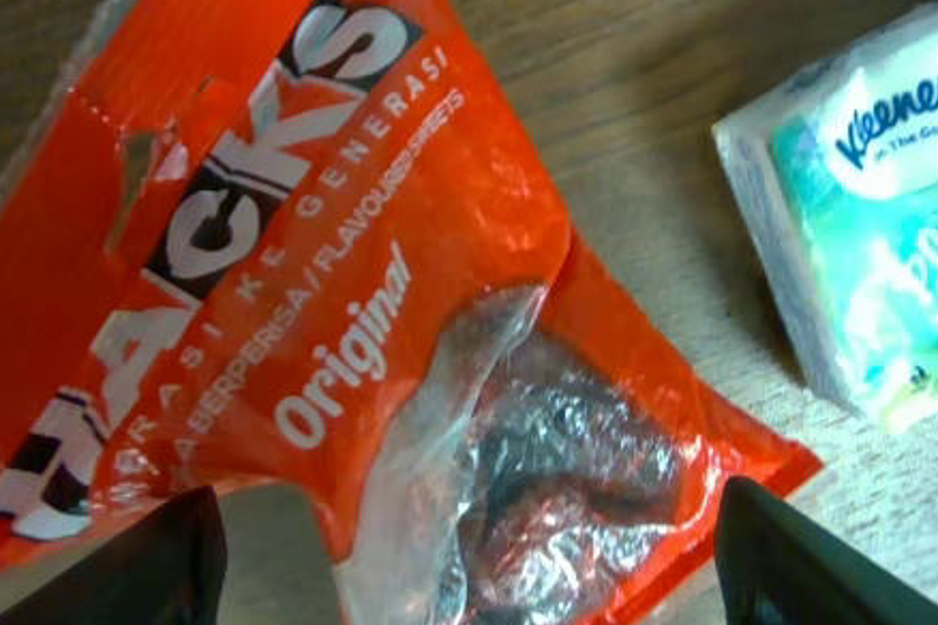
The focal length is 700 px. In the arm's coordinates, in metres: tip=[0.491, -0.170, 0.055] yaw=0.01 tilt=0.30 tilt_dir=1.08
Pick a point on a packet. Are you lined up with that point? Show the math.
Packet: at (881, 161)
Where the gripper would land: (453, 464)
Gap right in the picture ≈ 0.079 m
Gap up in the picture ≈ 0.048 m
Picture right, in the arm's axes = (cos(yaw), sin(yaw)) = (cos(0.01), sin(0.01)) = (1.000, 0.010)
Picture up, in the arm's axes = (-sin(yaw), cos(yaw)) = (-0.010, 1.000)
Move = gap right × picture right + gap up × picture up = 0.079 × (1.000, 0.010) + 0.048 × (-0.010, 1.000) = (0.079, 0.049) m
New position = tip + move = (0.491, -0.170) + (0.079, 0.049) = (0.570, -0.121) m
Distance to move = √(0.079² + 0.049²) = 0.093 m
Lined up (within 0.02 m)? 0.093 ≥ 0.02, so no
